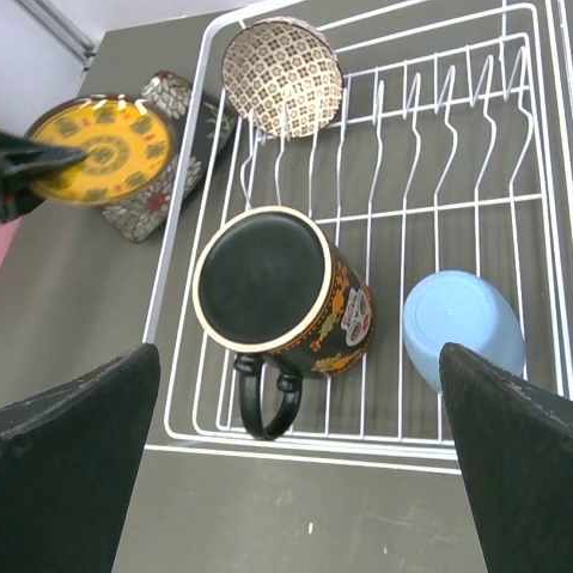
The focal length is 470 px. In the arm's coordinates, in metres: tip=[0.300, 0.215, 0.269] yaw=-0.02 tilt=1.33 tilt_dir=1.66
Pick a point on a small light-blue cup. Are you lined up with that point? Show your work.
Small light-blue cup: pixel (452, 306)
Going straight down, the gripper lands at: (429, 441)
Offset right in the image: about 0.039 m
Offset up in the image: about 0.055 m
Image right, in the arm's axes = (cos(yaw), sin(yaw)) = (cos(-0.02), sin(-0.02)) = (1.000, -0.020)
Image up, in the arm's axes = (-sin(yaw), cos(yaw)) = (0.020, 1.000)
Move = offset right * image right + offset up * image up = 0.039 * (1.000, -0.020) + 0.055 * (0.020, 1.000) = (0.040, 0.054) m
New position = tip + move = (0.300, 0.215) + (0.040, 0.054) = (0.340, 0.269) m
Distance to move = sqrt(0.040^2 + 0.054^2) = 0.067 m
Lined up (within 0.02 m)? 0.067 >= 0.02, so no
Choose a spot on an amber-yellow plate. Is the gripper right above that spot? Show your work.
Amber-yellow plate: pixel (126, 136)
Going straight down, the gripper lands at: (429, 441)
Offset right in the image: about -0.263 m
Offset up in the image: about 0.302 m
Image right, in the arm's axes = (cos(yaw), sin(yaw)) = (cos(-0.02), sin(-0.02)) = (1.000, -0.020)
Image up, in the arm's axes = (-sin(yaw), cos(yaw)) = (0.020, 1.000)
Move = offset right * image right + offset up * image up = -0.263 * (1.000, -0.020) + 0.302 * (0.020, 1.000) = (-0.257, 0.307) m
New position = tip + move = (0.300, 0.215) + (-0.257, 0.307) = (0.043, 0.522) m
Distance to move = sqrt((-0.257)^2 + 0.307^2) = 0.400 m
Lined up (within 0.02 m)? 0.400 >= 0.02, so no
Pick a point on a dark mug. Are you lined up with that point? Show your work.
Dark mug: pixel (280, 298)
Going straight down, the gripper lands at: (429, 441)
Offset right in the image: about -0.065 m
Offset up in the image: about 0.075 m
Image right, in the arm's axes = (cos(yaw), sin(yaw)) = (cos(-0.02), sin(-0.02)) = (1.000, -0.020)
Image up, in the arm's axes = (-sin(yaw), cos(yaw)) = (0.020, 1.000)
Move = offset right * image right + offset up * image up = -0.065 * (1.000, -0.020) + 0.075 * (0.020, 1.000) = (-0.064, 0.076) m
New position = tip + move = (0.300, 0.215) + (-0.064, 0.076) = (0.236, 0.291) m
Distance to move = sqrt((-0.064)^2 + 0.076^2) = 0.099 m
Lined up (within 0.02 m)? 0.099 >= 0.02, so no
